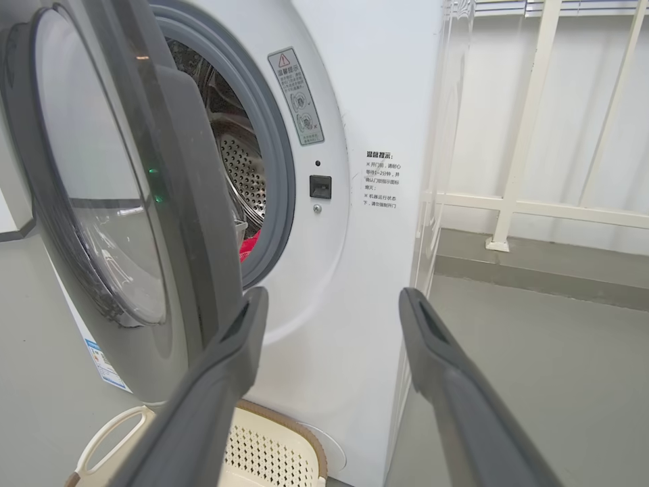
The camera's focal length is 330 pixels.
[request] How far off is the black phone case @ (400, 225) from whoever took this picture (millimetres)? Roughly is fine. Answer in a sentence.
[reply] I can't tell, because I don't see any black phone case.
[request] Tell me whether the washing machine @ (357, 270) is closer to the camera than pixel (526, 86).
[reply] Yes.
